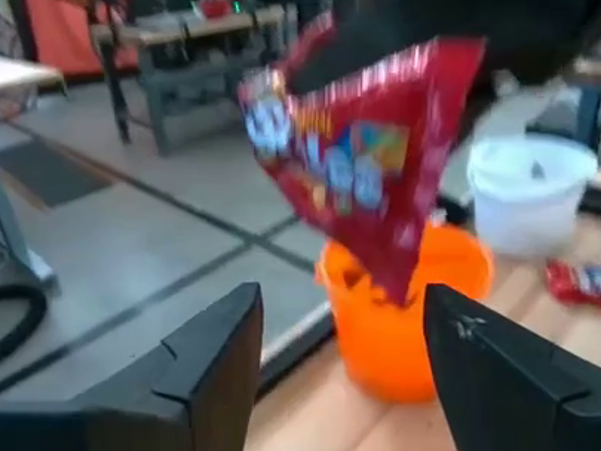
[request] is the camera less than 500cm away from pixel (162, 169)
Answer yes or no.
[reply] yes
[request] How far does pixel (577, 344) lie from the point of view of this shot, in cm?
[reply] That's 47.4cm.
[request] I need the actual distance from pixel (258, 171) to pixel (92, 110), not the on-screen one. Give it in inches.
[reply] ~100.3in
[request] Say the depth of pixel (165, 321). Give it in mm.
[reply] 1900mm.
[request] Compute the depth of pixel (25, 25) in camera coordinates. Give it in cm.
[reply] About 414.1cm from the camera.
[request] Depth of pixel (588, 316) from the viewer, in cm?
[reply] About 50.7cm.
